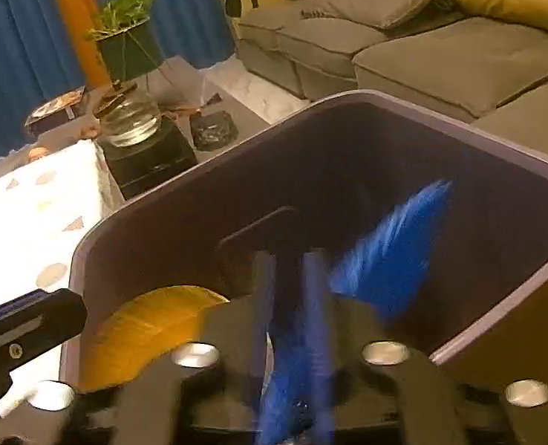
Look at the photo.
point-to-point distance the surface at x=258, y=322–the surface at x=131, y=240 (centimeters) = 23.9
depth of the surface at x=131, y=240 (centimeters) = 31.5
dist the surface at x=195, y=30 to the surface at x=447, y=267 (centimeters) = 318.7
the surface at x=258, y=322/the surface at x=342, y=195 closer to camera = surface at x=258, y=322
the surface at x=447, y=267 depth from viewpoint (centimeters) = 28.7
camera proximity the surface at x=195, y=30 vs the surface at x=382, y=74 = surface at x=382, y=74
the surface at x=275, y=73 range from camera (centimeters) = 225.3
